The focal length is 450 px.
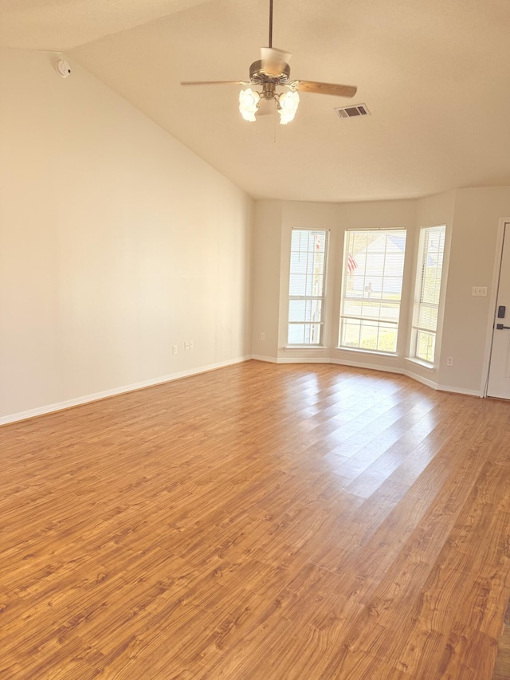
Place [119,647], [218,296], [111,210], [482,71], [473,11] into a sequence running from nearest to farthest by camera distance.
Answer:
[119,647] < [473,11] < [482,71] < [111,210] < [218,296]

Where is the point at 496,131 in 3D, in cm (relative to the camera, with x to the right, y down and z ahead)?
(226, -195, 418)

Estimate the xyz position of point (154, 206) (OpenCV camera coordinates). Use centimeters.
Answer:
(-120, -160, 535)

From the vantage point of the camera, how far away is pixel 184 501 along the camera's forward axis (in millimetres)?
2865

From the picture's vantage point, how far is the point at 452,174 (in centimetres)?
513

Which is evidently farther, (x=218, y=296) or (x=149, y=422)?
(x=218, y=296)

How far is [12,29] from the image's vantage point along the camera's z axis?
337 centimetres

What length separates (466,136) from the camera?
4.35 metres

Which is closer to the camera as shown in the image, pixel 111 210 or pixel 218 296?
pixel 111 210

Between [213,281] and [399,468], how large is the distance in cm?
386

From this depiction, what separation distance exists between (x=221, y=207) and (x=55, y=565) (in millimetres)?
5170

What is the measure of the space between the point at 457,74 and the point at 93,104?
11.2 ft

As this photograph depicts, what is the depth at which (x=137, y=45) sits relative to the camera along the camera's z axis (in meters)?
3.97

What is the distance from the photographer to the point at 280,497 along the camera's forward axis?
297 centimetres

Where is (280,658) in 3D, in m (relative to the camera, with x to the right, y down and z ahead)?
(0.10, 1.23, 1.73)

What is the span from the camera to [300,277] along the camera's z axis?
7105 millimetres

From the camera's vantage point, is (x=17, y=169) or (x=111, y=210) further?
(x=111, y=210)

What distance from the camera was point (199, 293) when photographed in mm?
6172

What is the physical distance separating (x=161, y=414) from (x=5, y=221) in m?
2.27

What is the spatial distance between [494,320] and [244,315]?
3549 millimetres

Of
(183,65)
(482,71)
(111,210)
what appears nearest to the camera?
(482,71)

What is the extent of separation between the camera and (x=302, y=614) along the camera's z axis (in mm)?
1965

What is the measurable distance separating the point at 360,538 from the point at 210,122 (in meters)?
4.43
